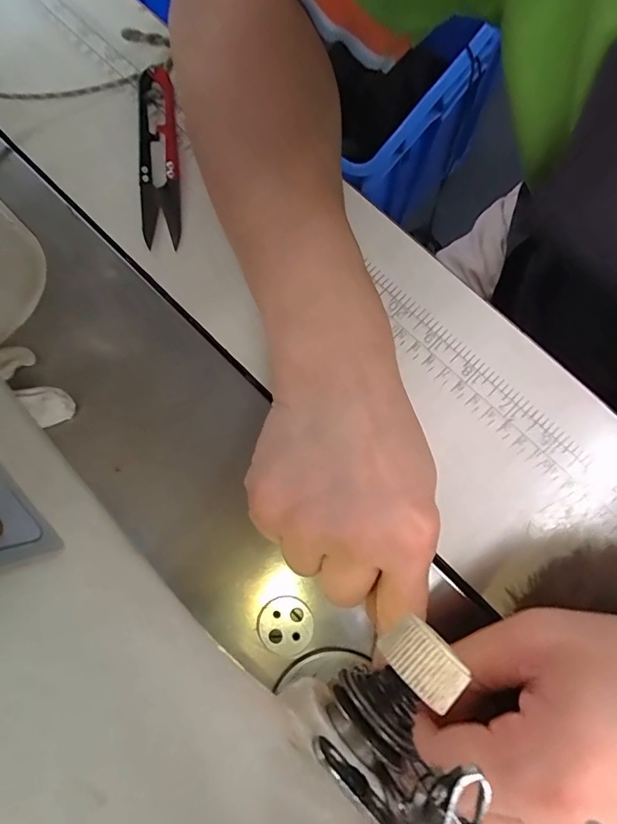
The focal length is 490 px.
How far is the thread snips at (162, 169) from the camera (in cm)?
28.0
